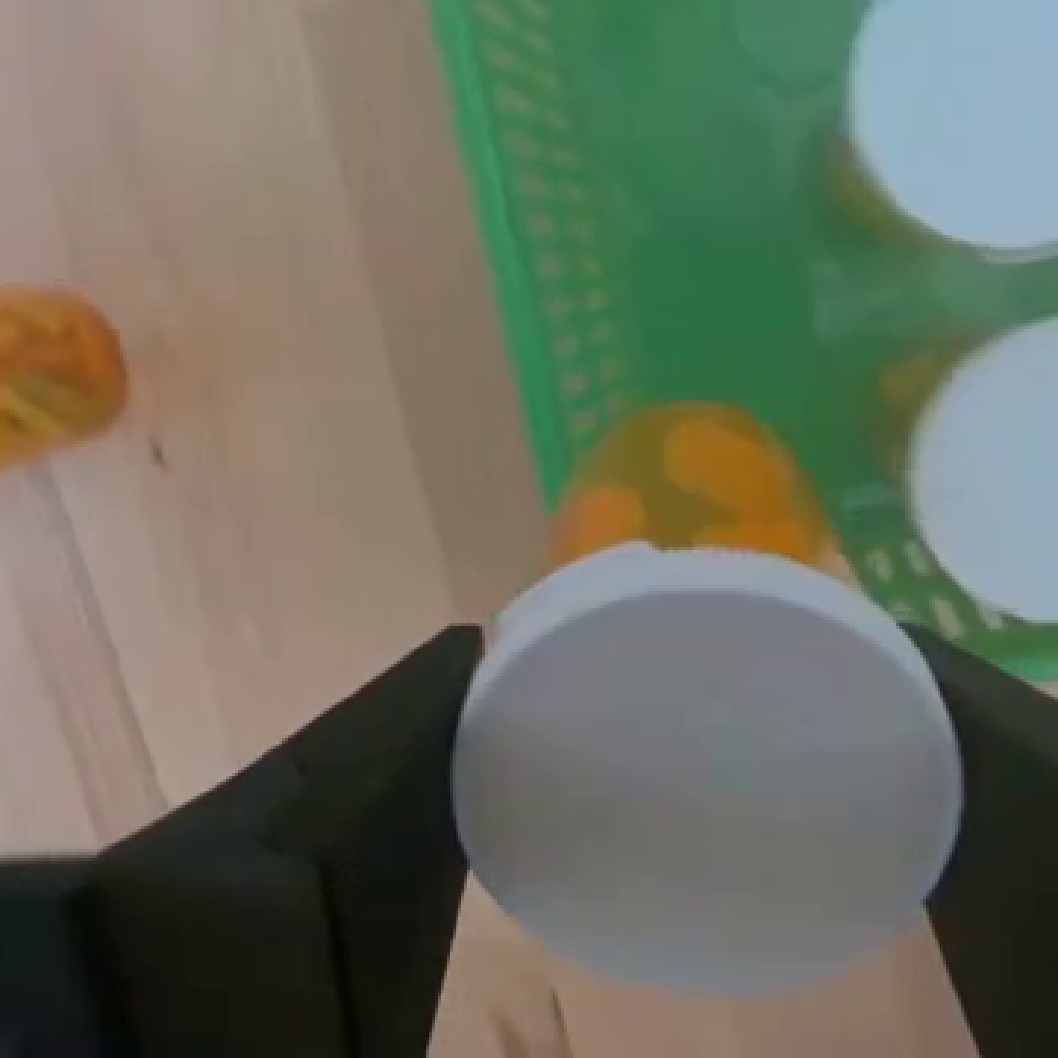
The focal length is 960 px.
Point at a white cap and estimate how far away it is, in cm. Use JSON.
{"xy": [706, 765], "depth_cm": 7.9}
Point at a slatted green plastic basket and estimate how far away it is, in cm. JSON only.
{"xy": [695, 283], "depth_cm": 20.3}
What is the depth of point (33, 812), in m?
0.26
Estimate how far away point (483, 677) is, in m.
0.08
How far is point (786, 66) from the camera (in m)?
0.19
